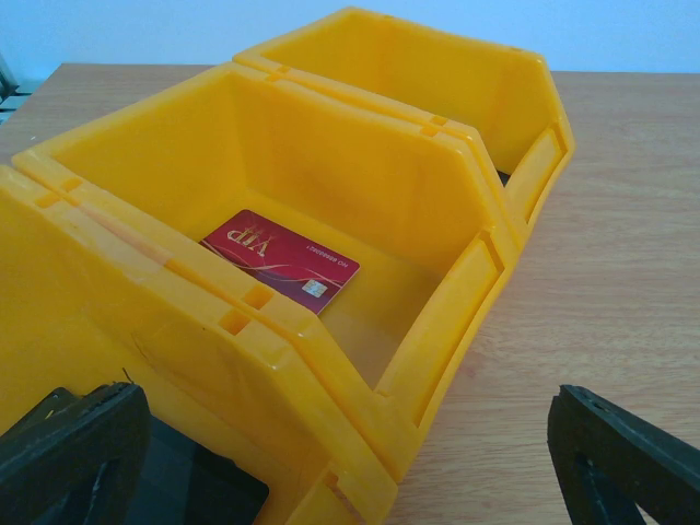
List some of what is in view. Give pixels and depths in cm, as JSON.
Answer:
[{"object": "red credit card", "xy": [282, 261], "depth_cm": 22.9}]

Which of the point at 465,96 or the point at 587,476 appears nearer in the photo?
the point at 587,476

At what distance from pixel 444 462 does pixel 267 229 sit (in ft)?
0.496

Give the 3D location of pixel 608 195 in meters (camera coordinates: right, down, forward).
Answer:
(0.178, -0.044, 0.289)

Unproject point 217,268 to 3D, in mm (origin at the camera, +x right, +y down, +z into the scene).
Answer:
(-38, 3, 127)

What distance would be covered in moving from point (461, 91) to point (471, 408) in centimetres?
20.6

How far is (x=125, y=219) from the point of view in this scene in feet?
0.460

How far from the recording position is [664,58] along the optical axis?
1.394 feet

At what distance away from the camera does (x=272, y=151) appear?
24.1 cm

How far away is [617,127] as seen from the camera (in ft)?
1.158

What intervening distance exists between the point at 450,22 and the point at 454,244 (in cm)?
28.2

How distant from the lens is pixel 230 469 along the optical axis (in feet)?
0.502

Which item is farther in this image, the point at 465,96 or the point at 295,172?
the point at 465,96

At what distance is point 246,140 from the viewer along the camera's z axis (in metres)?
0.244

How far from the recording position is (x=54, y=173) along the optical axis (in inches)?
6.13

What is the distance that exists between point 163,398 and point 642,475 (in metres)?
0.162

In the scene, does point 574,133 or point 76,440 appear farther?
point 574,133

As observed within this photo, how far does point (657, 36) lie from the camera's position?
1.343ft
